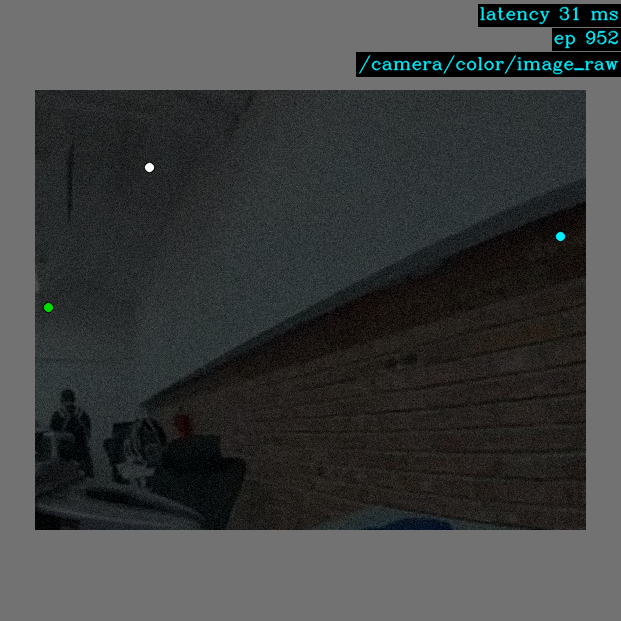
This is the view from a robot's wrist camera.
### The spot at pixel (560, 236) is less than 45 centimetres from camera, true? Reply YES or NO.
NO

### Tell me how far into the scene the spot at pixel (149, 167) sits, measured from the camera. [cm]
216.8

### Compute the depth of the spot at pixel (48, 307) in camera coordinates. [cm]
341.9

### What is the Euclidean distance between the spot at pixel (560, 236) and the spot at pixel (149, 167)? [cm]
249.5

